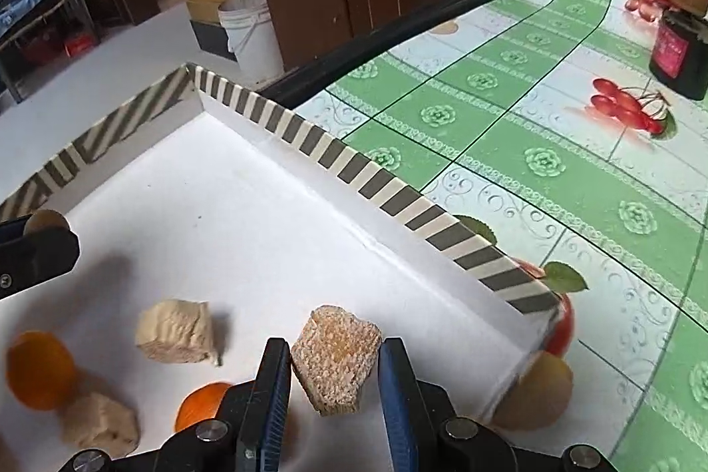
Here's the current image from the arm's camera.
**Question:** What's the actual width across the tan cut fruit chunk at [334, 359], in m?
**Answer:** 0.024 m.

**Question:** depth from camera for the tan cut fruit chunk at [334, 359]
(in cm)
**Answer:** 11.7 cm.

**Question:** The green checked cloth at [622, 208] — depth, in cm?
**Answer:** 16.6 cm.

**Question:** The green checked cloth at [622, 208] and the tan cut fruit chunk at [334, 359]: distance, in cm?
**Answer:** 16.3 cm.

